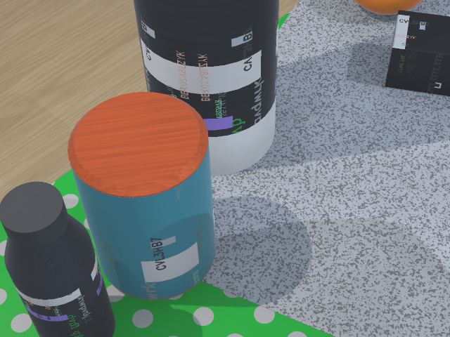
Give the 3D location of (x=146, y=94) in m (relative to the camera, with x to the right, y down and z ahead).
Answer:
(-0.043, -0.041, 0.396)

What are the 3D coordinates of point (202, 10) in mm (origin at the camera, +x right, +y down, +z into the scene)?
(-12, -86, 391)

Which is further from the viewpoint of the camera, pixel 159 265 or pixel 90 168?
pixel 159 265

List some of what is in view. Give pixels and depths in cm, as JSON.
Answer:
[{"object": "bottle", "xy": [54, 265], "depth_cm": 34.6}]

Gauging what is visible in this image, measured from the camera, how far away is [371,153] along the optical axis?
50.8 cm

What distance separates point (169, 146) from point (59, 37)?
1.79m

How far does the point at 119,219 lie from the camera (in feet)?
1.22

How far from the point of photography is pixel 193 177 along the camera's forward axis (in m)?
0.37

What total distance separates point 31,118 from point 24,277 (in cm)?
157.4

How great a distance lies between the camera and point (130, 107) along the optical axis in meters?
0.39

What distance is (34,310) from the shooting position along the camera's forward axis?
373mm

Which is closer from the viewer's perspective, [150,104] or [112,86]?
[150,104]

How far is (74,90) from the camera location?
1.92 metres

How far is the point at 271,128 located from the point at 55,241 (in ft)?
0.67

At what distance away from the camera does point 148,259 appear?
0.40 meters

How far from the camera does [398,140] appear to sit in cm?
51.5

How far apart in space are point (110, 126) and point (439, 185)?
235 mm

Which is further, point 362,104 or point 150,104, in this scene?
point 362,104
